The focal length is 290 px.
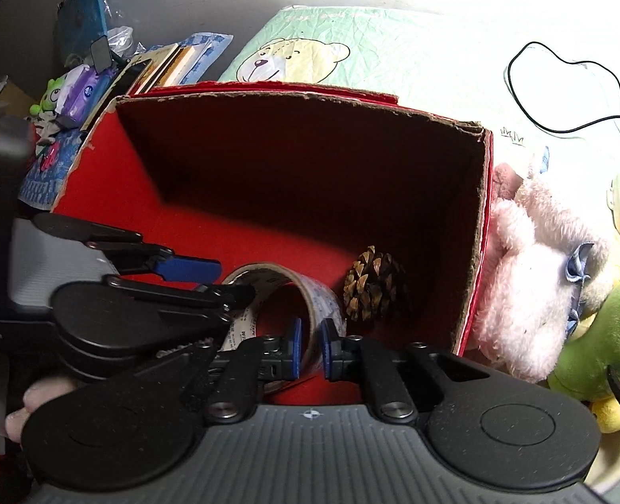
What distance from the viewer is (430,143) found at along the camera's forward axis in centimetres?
13.9

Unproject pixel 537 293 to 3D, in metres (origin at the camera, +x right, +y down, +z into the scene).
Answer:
(0.100, 0.018, 0.100)

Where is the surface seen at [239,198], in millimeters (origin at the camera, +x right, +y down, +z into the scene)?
(-69, -52, 279)

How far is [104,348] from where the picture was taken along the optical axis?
82mm

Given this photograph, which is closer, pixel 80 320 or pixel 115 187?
pixel 80 320

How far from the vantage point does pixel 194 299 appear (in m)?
0.146

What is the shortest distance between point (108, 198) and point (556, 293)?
1.133ft

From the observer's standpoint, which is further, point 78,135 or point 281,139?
point 78,135

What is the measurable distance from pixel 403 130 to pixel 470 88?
0.783 ft

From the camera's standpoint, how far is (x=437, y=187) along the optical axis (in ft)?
0.552

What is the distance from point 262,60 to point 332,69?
118 millimetres

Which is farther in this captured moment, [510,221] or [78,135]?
[78,135]

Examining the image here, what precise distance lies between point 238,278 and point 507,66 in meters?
0.426

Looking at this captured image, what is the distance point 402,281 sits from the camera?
0.188m

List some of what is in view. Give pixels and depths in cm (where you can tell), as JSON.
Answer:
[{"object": "green teddy-bear quilt", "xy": [352, 49], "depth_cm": 33.9}, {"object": "green plush", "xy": [591, 351]}, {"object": "brown pine cone", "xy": [372, 288], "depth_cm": 18.5}, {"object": "pink plush", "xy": [540, 272], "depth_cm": 10.3}, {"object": "black cable", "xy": [551, 93]}, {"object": "red cardboard box", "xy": [477, 240], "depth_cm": 10.4}]

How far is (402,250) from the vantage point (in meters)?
0.226

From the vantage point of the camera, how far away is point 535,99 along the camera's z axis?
0.824 feet

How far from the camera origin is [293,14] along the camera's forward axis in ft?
1.323
